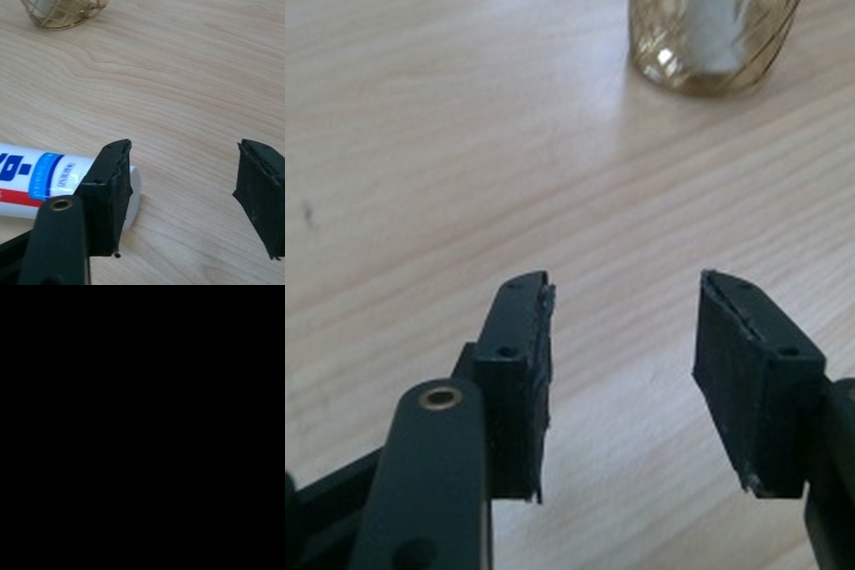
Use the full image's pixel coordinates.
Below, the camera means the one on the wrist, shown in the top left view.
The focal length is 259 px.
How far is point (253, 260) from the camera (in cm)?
14.7
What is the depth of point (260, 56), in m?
0.25
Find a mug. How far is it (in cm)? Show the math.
Position in the image: (64, 13)
Edge pixels: (29, 14), (97, 14)
Apparent span = 97 - 29 = 68 px
Actual span ≈ 7.3 cm
Depth = focal length × actual span / apparent span = 259 × 7.3 / 68 = 27.8 cm
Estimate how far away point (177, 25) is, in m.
0.28
